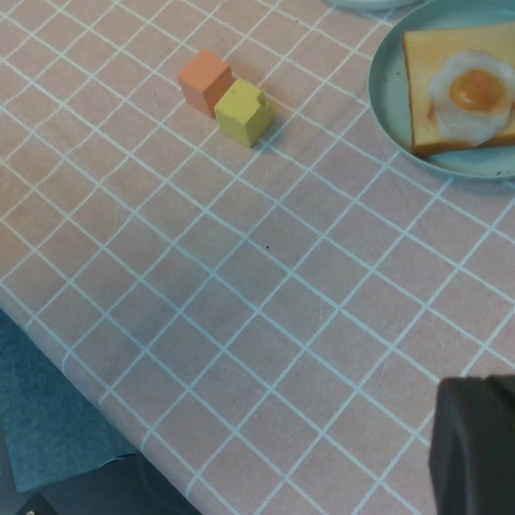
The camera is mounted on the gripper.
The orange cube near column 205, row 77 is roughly 41 millimeters across.
